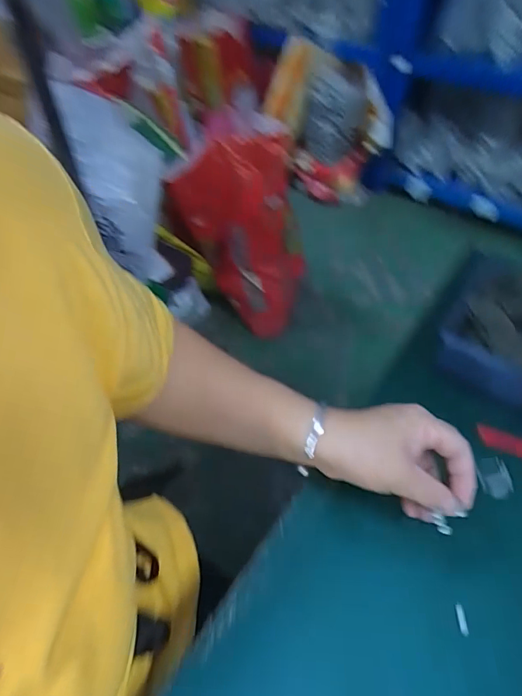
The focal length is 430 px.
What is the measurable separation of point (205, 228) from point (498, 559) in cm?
121.8

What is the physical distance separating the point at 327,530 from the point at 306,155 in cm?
221.2

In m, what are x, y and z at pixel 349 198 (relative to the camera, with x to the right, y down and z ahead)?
(0.456, -0.768, 2.203)

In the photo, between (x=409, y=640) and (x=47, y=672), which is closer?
(x=47, y=672)

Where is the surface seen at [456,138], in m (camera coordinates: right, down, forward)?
(0.857, -0.921, 1.877)

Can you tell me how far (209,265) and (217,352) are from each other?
1172 mm

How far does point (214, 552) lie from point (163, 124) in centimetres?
131.0

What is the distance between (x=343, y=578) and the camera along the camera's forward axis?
335mm

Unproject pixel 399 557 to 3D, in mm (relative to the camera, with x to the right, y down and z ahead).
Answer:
(106, 161, 330)

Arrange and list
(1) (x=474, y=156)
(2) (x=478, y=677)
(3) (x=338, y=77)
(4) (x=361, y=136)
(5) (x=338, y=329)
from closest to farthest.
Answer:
(2) (x=478, y=677) → (5) (x=338, y=329) → (1) (x=474, y=156) → (4) (x=361, y=136) → (3) (x=338, y=77)

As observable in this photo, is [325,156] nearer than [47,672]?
No

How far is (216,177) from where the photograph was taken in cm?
125.1

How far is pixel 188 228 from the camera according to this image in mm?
1380

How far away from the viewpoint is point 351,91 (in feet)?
7.950

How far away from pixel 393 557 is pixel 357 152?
2.304 metres

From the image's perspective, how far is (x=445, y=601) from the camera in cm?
31.5

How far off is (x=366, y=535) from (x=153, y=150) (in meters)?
0.958

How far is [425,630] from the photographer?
31.4 centimetres

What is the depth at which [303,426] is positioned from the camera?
12.42 inches

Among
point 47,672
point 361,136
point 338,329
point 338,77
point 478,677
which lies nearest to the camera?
point 47,672

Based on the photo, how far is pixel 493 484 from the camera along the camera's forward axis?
1.170ft

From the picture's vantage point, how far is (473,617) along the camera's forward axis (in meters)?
0.308

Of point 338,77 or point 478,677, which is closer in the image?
point 478,677
